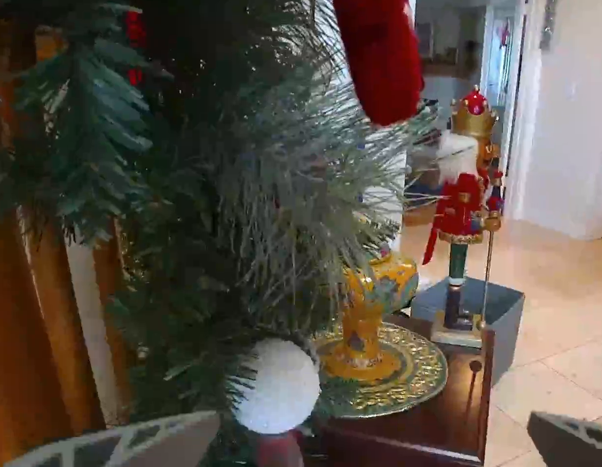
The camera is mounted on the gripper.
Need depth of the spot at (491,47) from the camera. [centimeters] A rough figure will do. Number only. 385
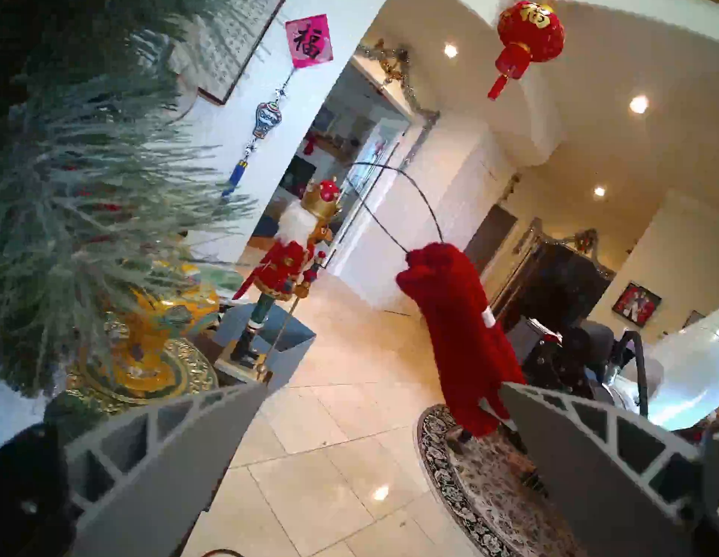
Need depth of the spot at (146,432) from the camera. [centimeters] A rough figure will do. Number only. 7
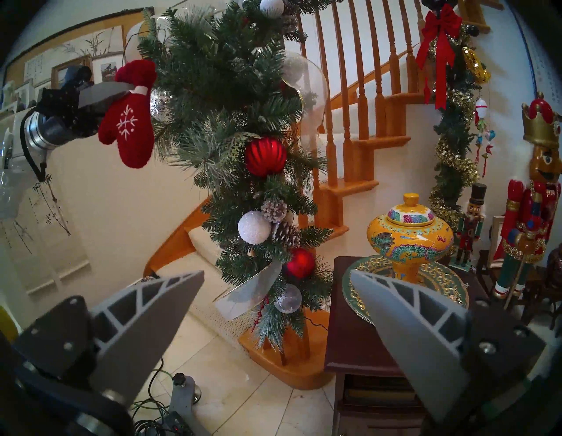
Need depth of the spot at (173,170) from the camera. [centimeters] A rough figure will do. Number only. 165
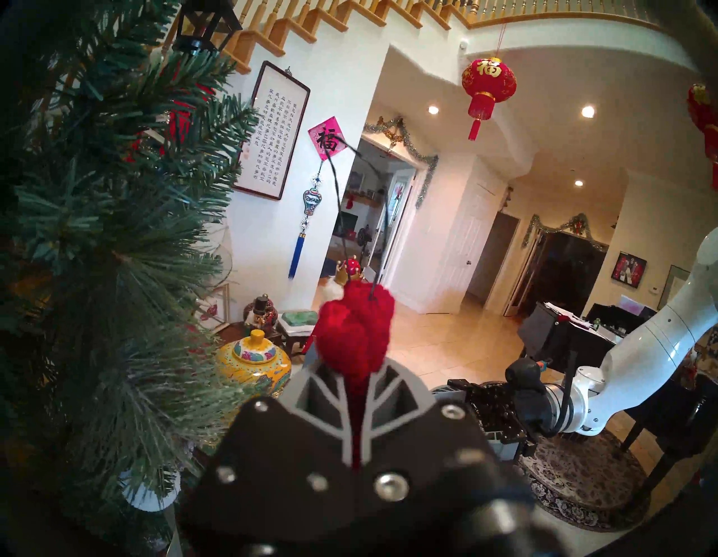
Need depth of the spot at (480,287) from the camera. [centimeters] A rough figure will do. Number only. 537
